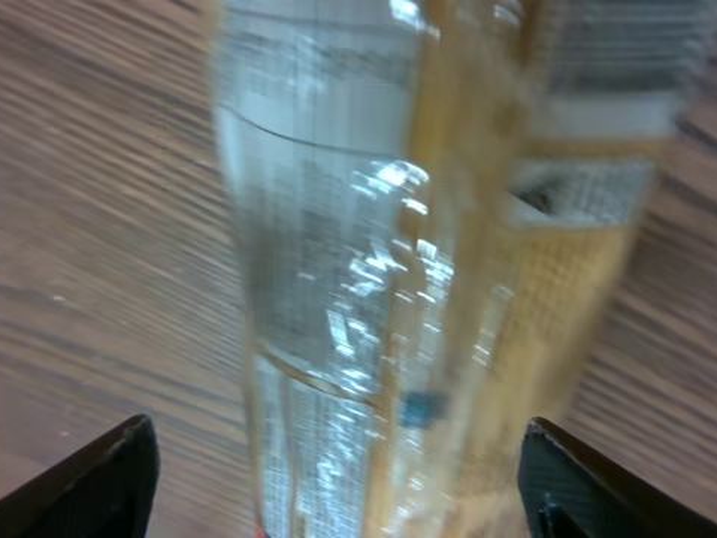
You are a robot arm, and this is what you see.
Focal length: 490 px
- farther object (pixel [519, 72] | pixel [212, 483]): Pixel [212, 483].
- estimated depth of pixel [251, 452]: 18.4 cm.
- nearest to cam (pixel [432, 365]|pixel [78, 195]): Pixel [432, 365].
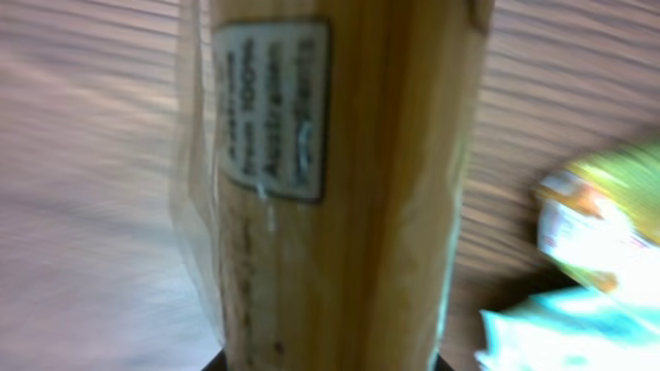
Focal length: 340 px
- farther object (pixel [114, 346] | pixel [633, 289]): Pixel [114, 346].
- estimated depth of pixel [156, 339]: 20.5 cm.
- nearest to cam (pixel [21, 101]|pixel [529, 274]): Pixel [21, 101].
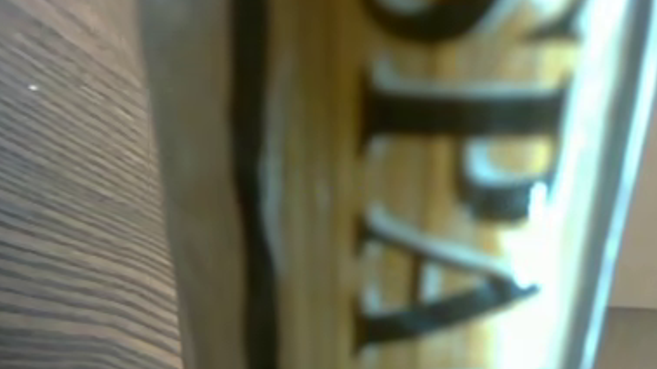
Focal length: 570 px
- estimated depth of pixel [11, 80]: 15.4 cm.
